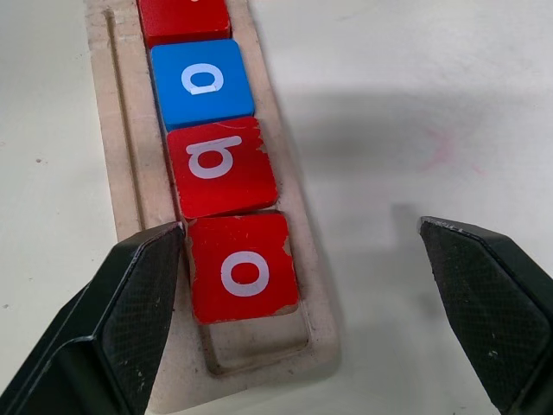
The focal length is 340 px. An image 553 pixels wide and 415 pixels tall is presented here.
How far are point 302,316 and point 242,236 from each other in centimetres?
3.5

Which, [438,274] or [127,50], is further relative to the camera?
[127,50]

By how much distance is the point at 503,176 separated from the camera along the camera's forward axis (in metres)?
0.151

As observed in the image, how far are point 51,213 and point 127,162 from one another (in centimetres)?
3.3

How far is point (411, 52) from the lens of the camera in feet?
0.535

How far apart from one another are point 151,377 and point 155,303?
0.016 meters

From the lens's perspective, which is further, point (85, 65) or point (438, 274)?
point (85, 65)

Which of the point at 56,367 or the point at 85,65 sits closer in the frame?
the point at 56,367

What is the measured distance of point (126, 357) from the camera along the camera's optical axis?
6.4 cm

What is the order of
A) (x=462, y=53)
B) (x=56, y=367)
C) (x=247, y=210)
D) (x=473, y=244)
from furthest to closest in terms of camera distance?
(x=462, y=53), (x=247, y=210), (x=473, y=244), (x=56, y=367)

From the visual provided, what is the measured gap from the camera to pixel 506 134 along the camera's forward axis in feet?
0.517

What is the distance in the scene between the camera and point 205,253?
0.344ft

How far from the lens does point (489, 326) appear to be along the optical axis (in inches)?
2.84

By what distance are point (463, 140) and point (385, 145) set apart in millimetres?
38

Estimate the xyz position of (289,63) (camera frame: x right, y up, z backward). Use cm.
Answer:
(0.8, 6.4, -15.0)

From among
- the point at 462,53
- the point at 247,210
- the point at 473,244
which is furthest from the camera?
the point at 462,53

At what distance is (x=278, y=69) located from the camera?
148 mm

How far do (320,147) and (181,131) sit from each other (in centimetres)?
5.6

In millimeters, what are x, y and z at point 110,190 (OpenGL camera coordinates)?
(-58, 6, -121)

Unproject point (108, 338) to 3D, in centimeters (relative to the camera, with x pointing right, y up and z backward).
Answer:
(-2.9, -2.3, -5.9)

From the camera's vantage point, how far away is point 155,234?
0.082 m

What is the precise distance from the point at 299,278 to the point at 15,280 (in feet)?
0.318

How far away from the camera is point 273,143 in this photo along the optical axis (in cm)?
13.1
